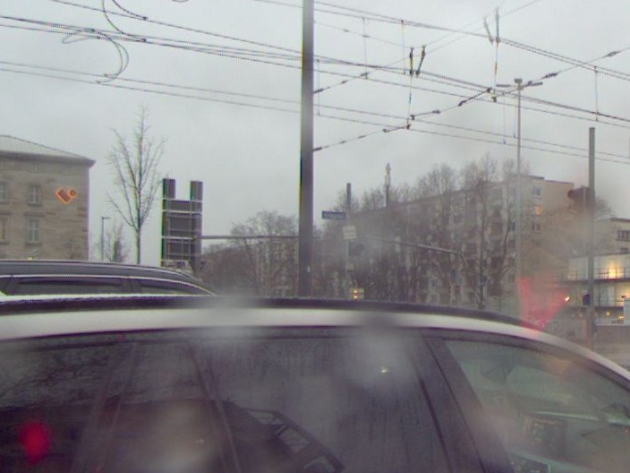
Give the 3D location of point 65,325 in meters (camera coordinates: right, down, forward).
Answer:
(-0.54, 0.19, 1.99)

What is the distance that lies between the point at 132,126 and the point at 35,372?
21371mm

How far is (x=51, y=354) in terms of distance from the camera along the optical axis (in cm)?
199

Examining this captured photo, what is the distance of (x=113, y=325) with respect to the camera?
207cm

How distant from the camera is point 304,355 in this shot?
2273mm

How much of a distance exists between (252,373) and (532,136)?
13.5 m

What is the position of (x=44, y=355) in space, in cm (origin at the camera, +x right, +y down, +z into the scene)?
(-59, 25, 199)

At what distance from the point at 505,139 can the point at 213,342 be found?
13.8 m

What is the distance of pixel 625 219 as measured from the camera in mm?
14640

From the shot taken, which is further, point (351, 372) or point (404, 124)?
point (404, 124)

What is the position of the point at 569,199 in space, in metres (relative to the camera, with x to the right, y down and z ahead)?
(4.46, -0.63, 15.17)

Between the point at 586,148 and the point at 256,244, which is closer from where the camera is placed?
the point at 256,244

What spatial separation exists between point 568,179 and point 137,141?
38.9 ft

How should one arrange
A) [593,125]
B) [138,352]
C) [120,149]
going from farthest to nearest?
[120,149] > [593,125] > [138,352]

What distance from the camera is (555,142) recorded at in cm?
1498

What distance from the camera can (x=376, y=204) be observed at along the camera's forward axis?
77.8 ft

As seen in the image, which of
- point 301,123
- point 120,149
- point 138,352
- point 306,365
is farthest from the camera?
point 301,123

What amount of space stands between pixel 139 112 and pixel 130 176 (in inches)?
63.7

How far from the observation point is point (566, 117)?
14.9m

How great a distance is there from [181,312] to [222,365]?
0.55ft

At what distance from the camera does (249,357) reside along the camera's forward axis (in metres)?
2.17

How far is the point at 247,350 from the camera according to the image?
7.24ft

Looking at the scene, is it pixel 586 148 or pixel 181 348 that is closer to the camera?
pixel 181 348
